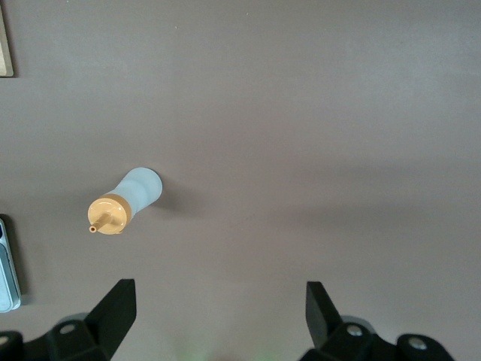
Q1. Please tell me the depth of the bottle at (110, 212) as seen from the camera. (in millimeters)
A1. 383 mm

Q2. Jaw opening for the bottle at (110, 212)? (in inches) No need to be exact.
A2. 2 in

